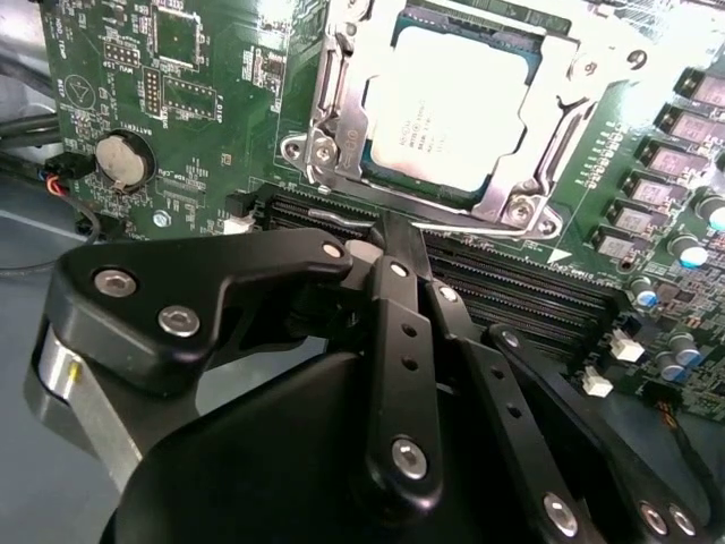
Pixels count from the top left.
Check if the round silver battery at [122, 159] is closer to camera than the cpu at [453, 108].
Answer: No
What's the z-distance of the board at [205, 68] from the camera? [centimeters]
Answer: ~15 centimeters
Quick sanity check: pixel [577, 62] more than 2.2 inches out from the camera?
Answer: Yes
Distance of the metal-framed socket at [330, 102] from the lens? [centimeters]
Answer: ~14 centimeters
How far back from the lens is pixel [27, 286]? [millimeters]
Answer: ~168 millimeters
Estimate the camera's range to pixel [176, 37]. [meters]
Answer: ~0.15 meters
